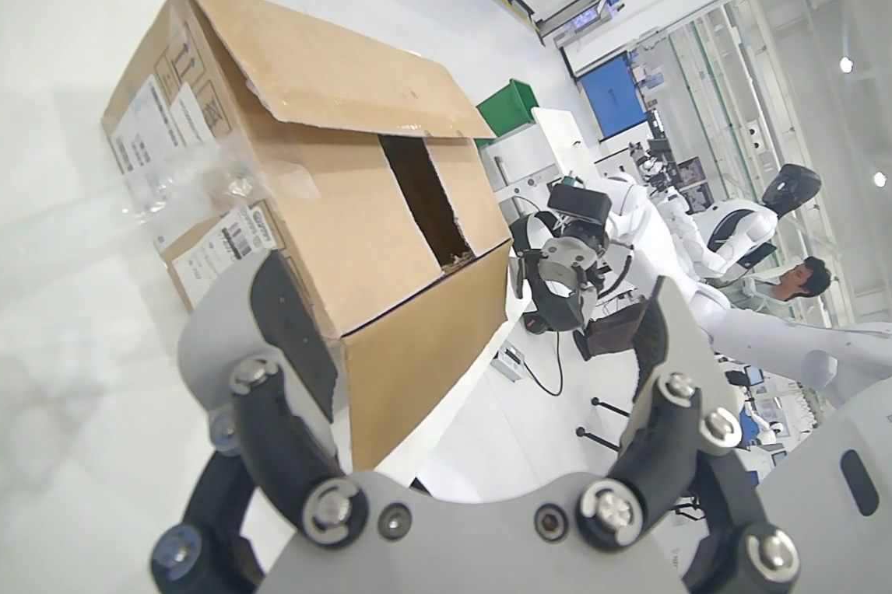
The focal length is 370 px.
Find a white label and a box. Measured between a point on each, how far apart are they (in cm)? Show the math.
White label: pixel (186, 110), depth ≈ 22.8 cm
Box: pixel (342, 141), depth ≈ 27.0 cm
Difference across the image ≈ 8.7 cm
Depth difference = 27.0 − 22.8 = 4.2 cm
Straight-line distance = √(difference across the image² + depth difference²) = √(8.7² + 4.2²) = 9.7 cm
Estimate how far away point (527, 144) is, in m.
2.55
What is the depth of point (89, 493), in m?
0.22
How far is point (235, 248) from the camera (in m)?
0.24
